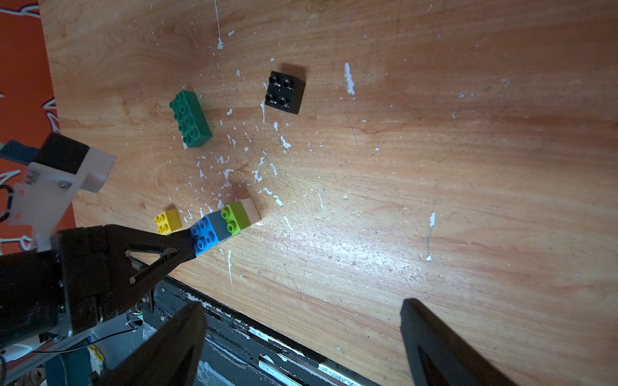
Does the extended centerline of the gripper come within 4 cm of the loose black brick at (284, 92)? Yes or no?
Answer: No
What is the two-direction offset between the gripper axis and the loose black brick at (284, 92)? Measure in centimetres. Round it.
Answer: Left 2 cm and up 7 cm
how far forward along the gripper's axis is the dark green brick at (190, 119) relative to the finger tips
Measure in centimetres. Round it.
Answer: 23 cm
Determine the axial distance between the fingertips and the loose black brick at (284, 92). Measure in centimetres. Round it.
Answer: 17 cm
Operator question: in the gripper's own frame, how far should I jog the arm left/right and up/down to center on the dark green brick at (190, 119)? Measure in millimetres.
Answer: Left 148 mm and up 37 mm
